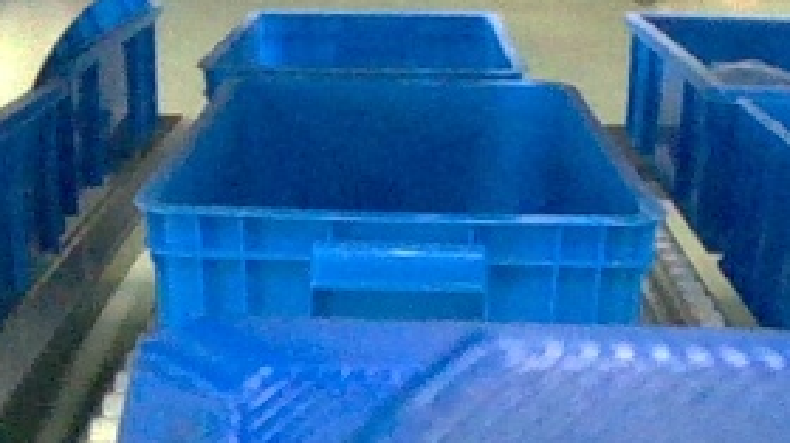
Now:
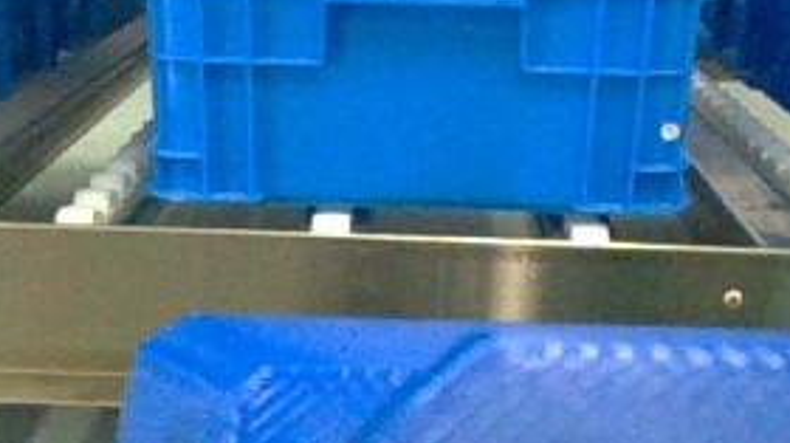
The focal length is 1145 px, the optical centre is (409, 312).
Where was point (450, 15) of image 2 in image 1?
[422, 292]
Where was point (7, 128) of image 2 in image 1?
[27, 357]
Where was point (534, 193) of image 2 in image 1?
hidden
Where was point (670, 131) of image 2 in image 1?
hidden
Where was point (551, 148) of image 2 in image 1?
hidden
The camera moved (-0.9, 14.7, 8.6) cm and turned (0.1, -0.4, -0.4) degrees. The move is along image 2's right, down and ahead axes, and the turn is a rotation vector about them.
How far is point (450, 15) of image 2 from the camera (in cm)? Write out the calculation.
Match in image 1: (422, 292)
Lens distortion: small
Without the rotation = (422, 292) rotated by (-0.1, 0.4, 0.4) degrees = (430, 294)
Parallax in y = 294 - 15 = 279 px
Pixels from centre = 294 - 312 = -18 px
Depth = (focal length * move down - pixels from centre * move ahead) / parallax = (1145 * 14.7 - (-18) * 8.6) / 279 = (16831.5 - (-154.8)) / 279 = 16986.3 / 279 = 60.9 cm
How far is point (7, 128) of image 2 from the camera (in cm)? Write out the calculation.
Match in image 1: (27, 357)
Lens distortion: small
Without the rotation = (27, 357) rotated by (-0.1, 0.4, 0.4) degrees = (36, 356)
Parallax in y = 356 - 128 = 228 px
Pixels from centre = 356 - 312 = 44 px
Depth = (focal length * move down - pixels from centre * move ahead) / parallax = (1145 * 14.7 - 44 * 8.6) / 228 = (16831.5 - 378.4) / 228 = 16453.1 / 228 = 72.2 cm
